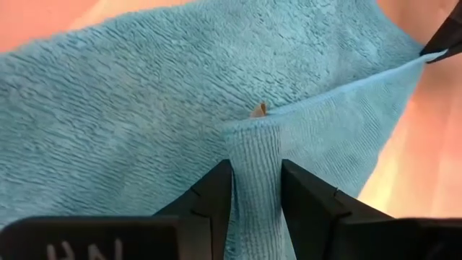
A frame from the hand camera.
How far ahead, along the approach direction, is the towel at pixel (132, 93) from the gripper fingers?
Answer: The fingertips would draw level with the towel at pixel (132, 93) after a forward move of 2.0 centimeters.
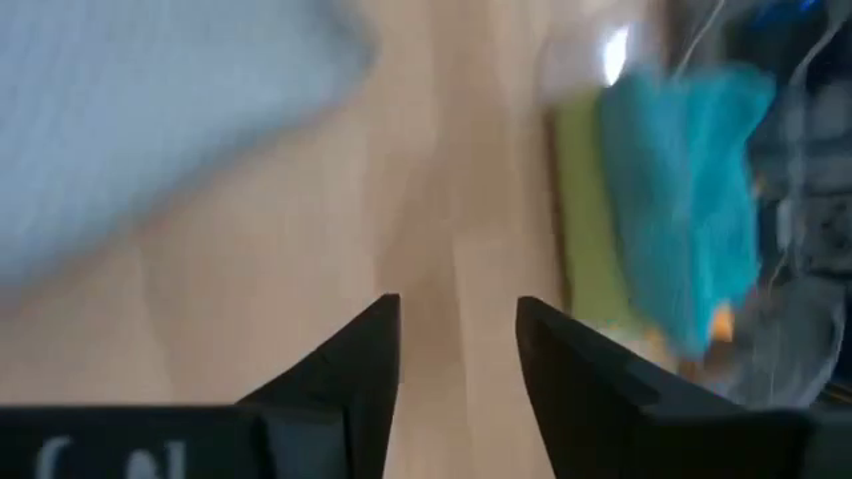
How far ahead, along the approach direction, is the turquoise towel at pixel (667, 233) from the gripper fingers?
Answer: The fingertips would draw level with the turquoise towel at pixel (667, 233) after a forward move of 11.4 centimeters.
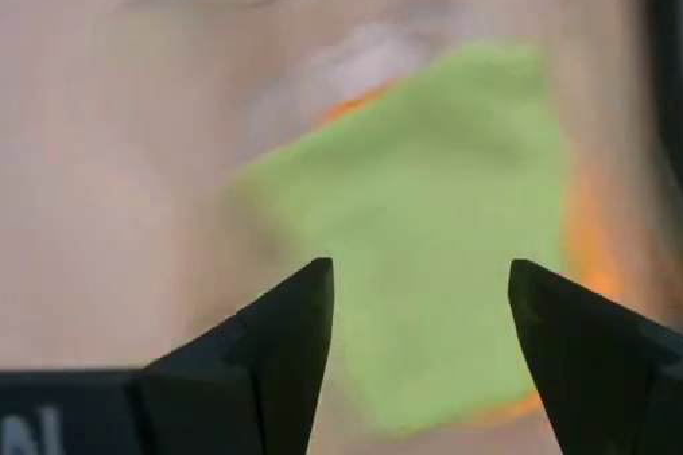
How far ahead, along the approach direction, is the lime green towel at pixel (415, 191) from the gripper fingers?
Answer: The fingertips would draw level with the lime green towel at pixel (415, 191) after a forward move of 13.9 centimeters.
